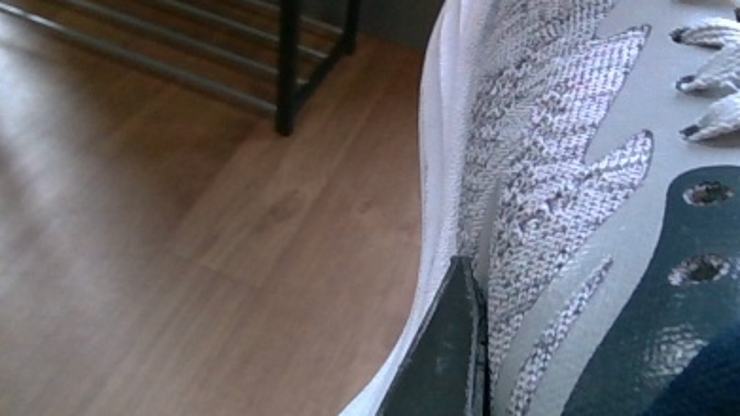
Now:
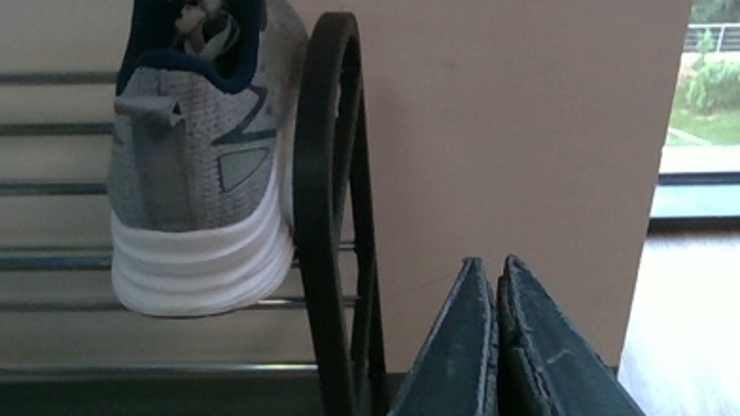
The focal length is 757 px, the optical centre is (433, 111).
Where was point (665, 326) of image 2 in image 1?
hidden
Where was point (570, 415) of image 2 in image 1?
on the gripper
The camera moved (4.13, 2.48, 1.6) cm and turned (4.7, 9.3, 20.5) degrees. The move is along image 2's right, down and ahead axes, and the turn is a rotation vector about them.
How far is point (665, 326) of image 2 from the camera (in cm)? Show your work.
In image 1: hidden, so can't triangulate
Depth ≈ 101.9 cm
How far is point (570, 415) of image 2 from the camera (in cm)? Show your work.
In image 1: it moves with the camera, so can't triangulate
Depth ≈ 7.0 cm
